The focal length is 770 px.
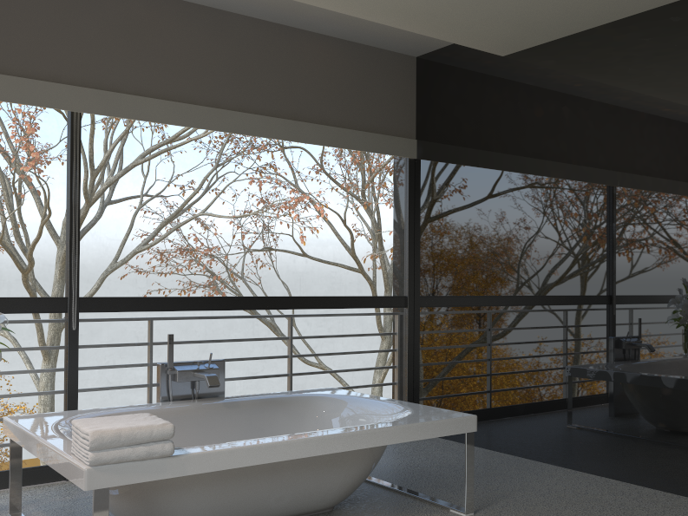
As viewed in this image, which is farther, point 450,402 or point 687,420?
point 450,402

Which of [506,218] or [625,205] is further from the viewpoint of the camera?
[506,218]

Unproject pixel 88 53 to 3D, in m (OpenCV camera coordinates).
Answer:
(-1.53, -1.22, 4.71)

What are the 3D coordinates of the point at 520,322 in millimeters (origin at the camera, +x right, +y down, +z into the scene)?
(1207, 438, 5192)

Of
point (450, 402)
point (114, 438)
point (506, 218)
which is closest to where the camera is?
point (114, 438)

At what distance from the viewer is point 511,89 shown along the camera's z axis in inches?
210

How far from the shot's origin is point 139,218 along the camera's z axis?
6492mm

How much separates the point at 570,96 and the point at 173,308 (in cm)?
289

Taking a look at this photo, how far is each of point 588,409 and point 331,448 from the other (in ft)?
6.80

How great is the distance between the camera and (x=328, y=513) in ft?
12.8

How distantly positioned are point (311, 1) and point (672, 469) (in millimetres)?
3353

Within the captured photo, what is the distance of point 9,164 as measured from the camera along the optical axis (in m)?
15.3

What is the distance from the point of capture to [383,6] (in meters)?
4.49

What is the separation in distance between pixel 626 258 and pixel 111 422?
307 cm

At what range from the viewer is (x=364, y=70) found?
19.3 ft

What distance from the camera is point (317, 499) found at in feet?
12.2

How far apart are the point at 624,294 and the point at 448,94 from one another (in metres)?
2.16

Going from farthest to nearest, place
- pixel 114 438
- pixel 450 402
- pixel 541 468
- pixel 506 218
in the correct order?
pixel 450 402
pixel 506 218
pixel 541 468
pixel 114 438

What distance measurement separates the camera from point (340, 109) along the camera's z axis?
5.75 m

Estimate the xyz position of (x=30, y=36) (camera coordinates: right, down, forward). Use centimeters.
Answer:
(-179, -127, 452)

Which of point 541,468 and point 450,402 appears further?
point 450,402

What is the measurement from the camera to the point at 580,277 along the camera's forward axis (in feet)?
15.7

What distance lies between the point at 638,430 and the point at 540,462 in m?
0.80
